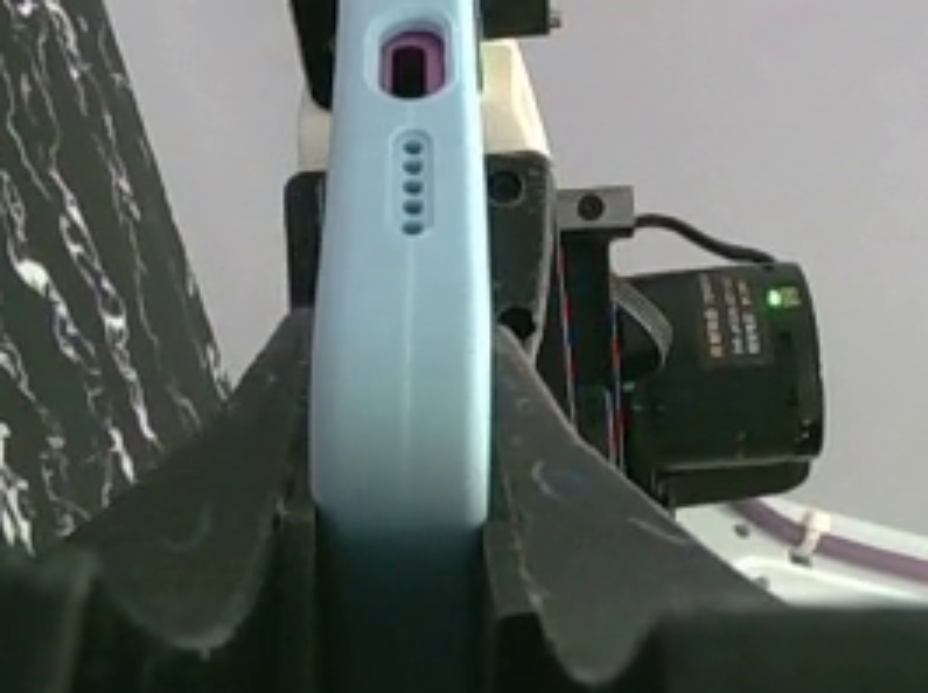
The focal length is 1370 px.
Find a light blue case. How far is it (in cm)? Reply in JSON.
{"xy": [404, 295], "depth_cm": 9.9}
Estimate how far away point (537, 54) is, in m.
0.848
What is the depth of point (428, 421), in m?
0.094
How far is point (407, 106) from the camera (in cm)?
11.2
